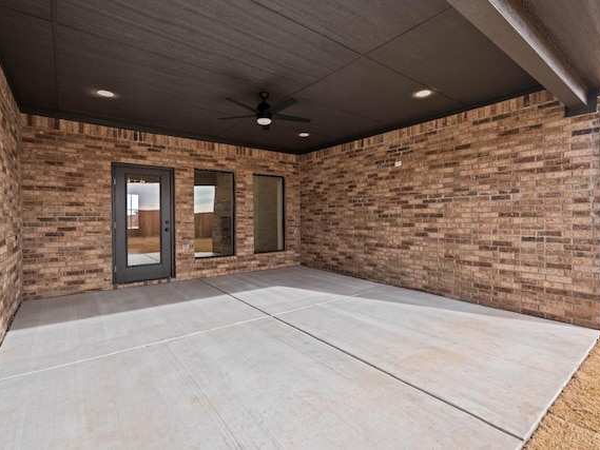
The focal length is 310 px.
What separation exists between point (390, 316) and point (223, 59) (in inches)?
141

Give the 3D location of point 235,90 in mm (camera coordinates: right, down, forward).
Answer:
(-837, -1759, 4003)

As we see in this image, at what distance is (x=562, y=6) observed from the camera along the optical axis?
2267 millimetres

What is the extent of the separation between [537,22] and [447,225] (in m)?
2.93

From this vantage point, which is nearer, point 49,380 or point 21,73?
point 49,380

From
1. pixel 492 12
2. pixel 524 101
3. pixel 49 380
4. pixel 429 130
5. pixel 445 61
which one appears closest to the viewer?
pixel 492 12

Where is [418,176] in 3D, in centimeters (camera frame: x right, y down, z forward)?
(203, -83, 527)

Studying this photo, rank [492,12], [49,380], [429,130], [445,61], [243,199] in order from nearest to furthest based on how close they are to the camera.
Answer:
[492,12] → [49,380] → [445,61] → [429,130] → [243,199]

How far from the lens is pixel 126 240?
18.3 feet

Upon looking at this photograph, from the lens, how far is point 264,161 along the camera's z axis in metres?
7.31

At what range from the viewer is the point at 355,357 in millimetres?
2778

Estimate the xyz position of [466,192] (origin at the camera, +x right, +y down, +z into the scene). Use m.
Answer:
(2.52, -0.49, 4.63)

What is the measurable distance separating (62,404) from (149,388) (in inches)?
21.1

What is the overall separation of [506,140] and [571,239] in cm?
150

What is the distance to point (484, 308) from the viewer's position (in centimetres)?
429

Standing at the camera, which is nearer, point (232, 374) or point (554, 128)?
point (232, 374)

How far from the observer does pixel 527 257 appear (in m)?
4.03

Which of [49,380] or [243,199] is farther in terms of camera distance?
[243,199]

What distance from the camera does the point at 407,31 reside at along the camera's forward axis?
9.01 ft

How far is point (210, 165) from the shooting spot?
21.4 ft

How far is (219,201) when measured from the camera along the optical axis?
27.6ft

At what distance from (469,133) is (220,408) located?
15.6 ft

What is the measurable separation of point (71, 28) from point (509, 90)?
4912 millimetres
